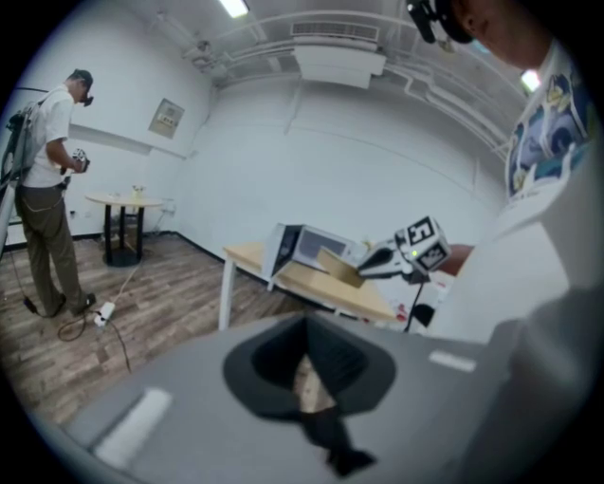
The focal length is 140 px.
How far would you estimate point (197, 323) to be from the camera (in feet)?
3.024

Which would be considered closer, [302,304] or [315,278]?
[315,278]

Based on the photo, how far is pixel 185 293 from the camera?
1147 millimetres

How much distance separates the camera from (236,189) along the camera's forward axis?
1.828 metres

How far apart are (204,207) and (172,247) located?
82.8cm

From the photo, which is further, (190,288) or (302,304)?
(302,304)

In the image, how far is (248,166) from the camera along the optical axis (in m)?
1.759

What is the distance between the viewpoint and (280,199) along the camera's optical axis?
67.01 inches

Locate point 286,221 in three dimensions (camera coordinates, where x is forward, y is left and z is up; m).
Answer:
(1.707, 0.183, 0.247)

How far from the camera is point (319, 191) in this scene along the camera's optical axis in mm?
1590

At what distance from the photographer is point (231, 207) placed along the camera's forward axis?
6.125 ft

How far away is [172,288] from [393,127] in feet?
10.172

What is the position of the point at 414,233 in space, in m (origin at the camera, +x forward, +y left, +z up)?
(0.227, -0.212, 0.015)

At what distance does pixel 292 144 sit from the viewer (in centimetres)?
160.6

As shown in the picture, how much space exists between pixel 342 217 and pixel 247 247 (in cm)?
109.4

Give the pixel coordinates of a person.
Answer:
(50, 190)

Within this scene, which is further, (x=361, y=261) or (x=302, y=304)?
(x=302, y=304)

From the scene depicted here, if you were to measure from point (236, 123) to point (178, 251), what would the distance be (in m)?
2.182

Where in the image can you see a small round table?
[127,203]
